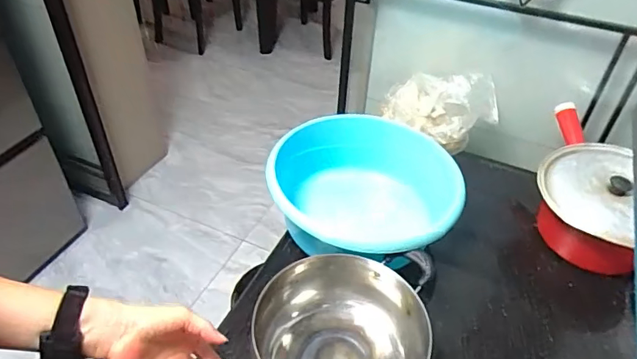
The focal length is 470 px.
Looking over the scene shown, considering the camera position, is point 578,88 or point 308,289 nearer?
point 308,289

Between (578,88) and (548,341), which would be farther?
(578,88)

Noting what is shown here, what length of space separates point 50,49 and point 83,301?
3.946ft

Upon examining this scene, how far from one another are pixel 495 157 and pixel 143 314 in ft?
2.49

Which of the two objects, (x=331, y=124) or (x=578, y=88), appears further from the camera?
(x=578, y=88)

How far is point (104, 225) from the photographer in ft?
6.14

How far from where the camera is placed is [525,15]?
871mm

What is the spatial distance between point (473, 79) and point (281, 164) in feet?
1.28

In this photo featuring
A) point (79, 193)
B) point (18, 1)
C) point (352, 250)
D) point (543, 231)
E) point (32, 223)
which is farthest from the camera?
point (79, 193)

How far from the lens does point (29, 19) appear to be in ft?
4.45

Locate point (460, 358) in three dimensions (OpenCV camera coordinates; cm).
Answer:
(20.0, 25.3, 66.4)

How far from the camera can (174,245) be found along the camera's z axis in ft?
5.83

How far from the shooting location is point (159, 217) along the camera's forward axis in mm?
1891

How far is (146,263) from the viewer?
1705 mm

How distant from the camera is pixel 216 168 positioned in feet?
6.78

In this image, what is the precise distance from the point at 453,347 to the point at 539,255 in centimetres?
25.1

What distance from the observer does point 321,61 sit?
8.905 feet

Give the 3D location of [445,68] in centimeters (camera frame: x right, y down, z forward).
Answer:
(27.9, -24.4, 103.7)

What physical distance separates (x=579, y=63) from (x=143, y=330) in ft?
3.01

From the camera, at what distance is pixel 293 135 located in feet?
2.77

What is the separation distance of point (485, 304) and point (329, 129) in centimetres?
39.6

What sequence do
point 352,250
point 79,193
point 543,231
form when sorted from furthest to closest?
1. point 79,193
2. point 543,231
3. point 352,250

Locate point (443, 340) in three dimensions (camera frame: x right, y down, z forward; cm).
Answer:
(18.1, 23.3, 68.0)
